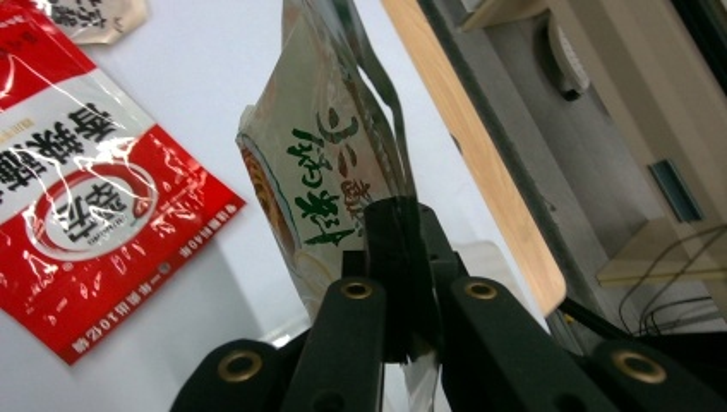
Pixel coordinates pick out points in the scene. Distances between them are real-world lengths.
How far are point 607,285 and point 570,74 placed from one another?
3.002 ft

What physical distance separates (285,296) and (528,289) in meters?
0.306

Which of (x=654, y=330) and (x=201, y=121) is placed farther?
(x=654, y=330)

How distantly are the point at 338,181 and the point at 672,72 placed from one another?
136.5 cm

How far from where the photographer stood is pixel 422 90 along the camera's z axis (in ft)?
1.504

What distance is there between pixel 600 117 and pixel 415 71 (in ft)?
5.762

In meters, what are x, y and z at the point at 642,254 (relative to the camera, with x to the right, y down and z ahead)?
(1.078, 0.190, 1.424)

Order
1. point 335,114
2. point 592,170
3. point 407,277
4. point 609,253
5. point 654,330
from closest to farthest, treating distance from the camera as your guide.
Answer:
point 407,277 < point 335,114 < point 654,330 < point 609,253 < point 592,170

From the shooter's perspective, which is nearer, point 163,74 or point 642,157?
point 163,74

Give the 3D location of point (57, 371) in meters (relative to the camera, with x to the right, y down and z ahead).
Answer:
(-0.196, 0.106, 0.237)

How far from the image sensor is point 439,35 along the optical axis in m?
1.461

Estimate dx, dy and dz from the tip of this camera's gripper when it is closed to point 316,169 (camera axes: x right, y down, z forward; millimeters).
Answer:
(-26, -20, 26)

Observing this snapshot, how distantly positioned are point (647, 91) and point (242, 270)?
1340mm

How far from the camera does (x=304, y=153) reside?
0.143 m

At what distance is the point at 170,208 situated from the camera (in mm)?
292

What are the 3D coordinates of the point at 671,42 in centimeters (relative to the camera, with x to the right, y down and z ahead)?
(87.5, -46.3, 104.8)

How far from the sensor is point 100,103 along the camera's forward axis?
28.6cm

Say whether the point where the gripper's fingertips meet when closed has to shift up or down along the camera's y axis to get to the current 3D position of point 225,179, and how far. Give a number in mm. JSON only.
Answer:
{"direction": "up", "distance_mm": 29}

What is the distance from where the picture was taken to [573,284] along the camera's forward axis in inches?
54.85

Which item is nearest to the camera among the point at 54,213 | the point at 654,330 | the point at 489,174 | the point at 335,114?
the point at 335,114

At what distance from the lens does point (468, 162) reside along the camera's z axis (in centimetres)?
48.7

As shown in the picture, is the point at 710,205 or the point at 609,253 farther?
the point at 609,253

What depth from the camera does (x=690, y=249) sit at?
46.36 inches

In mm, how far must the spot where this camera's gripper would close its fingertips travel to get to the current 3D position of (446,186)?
332

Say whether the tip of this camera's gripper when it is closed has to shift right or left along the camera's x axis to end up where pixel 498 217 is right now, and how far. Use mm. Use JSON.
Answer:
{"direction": "right", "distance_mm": 166}

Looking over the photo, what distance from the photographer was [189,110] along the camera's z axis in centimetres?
32.4

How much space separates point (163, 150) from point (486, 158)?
0.385 metres
